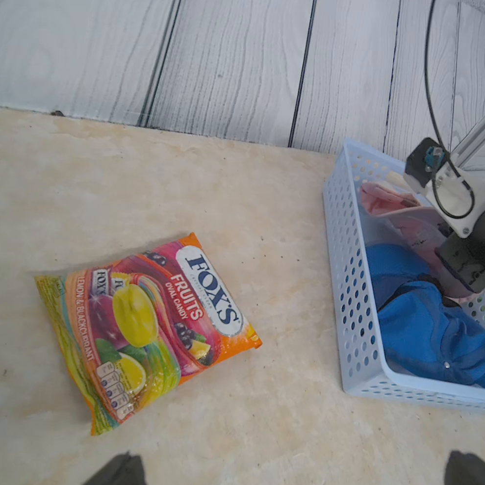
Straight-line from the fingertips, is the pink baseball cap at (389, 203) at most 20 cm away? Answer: nope
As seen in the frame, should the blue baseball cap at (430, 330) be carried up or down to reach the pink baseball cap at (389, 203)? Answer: up
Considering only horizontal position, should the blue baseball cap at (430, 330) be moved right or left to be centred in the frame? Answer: left
